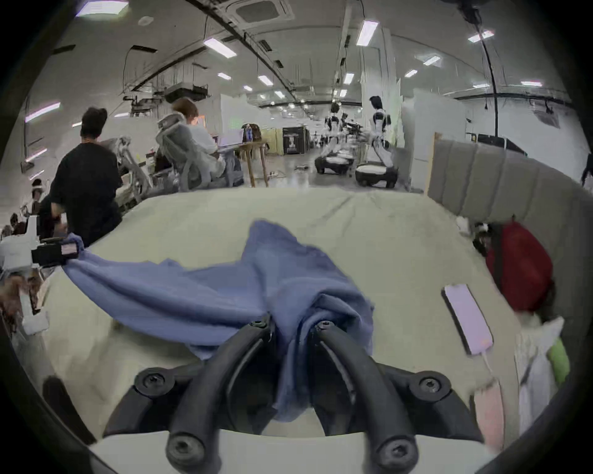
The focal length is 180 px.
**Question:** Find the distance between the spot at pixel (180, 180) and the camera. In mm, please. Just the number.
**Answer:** 1143

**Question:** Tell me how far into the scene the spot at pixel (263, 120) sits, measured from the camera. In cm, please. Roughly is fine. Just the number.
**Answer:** 626

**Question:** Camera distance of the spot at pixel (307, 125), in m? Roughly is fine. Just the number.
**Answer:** 6.12

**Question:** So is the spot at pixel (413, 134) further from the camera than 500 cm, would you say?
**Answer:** no

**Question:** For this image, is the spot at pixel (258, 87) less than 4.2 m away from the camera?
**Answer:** no

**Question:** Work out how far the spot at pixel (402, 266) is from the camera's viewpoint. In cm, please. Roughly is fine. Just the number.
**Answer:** 35

